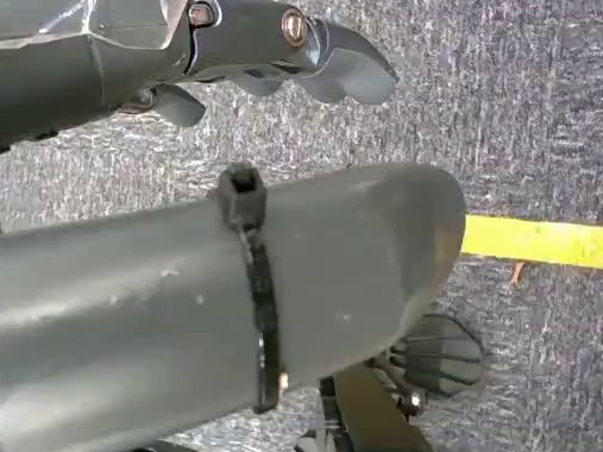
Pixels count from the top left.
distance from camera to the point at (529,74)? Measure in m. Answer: It's about 0.541m away.
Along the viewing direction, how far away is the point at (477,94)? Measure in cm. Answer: Somewhere near 56.1cm.
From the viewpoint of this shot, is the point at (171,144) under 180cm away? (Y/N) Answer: Y
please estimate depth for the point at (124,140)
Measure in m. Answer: The camera is 0.756m from the point at (124,140).
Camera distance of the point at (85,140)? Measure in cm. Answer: The point at (85,140) sits about 78.6cm away.
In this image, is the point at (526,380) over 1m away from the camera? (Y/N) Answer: N
